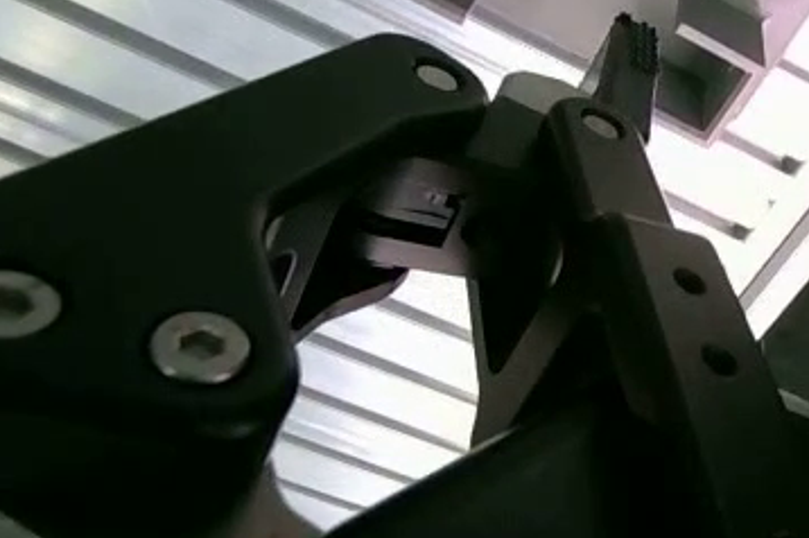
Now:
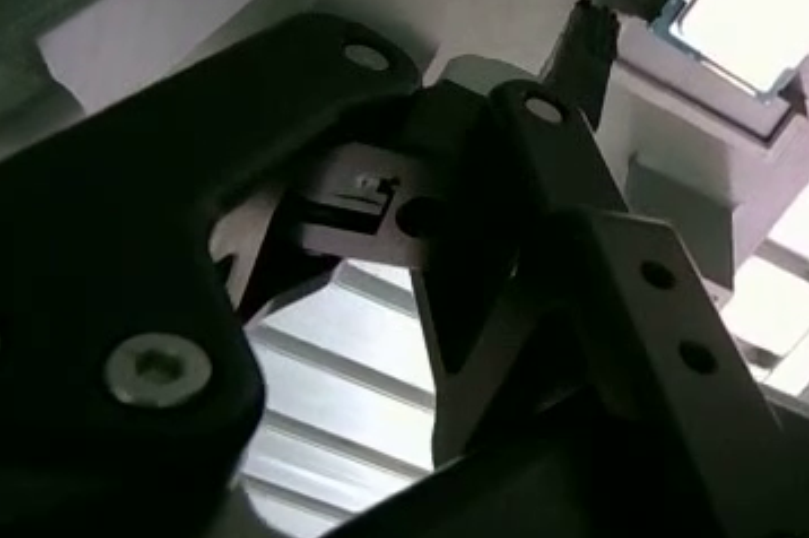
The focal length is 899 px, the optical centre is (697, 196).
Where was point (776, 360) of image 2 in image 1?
[797, 166]
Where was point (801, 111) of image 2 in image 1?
out of view
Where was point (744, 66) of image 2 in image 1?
out of view
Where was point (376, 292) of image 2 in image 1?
hidden
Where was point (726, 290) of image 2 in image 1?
[759, 66]
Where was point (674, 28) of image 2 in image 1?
out of view
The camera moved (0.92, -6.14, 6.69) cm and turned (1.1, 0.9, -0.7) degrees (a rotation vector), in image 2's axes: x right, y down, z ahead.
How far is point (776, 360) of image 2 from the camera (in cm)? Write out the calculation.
Same point in image 1: (797, 166)
Lens distortion: small
Corrected for the turn = (797, 166) rotated by (-1.1, -0.9, 0.7) degrees = (783, 184)
Disparity in y = 184 − 360 = -176 px
Pixels from centre = 184 − 196 = -12 px
Depth = (focal length × move down − pixels from centre × move ahead) / disparity = (899 × (-6.14) − (-12) × 6.69) / (-176) = (-5519.86 − (-80.28)) / (-176) = -5439.58 / (-176) = 30.9 cm
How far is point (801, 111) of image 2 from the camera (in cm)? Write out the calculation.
Same point in image 1: out of view, so can't triangulate
Depth ≈ 23.7 cm
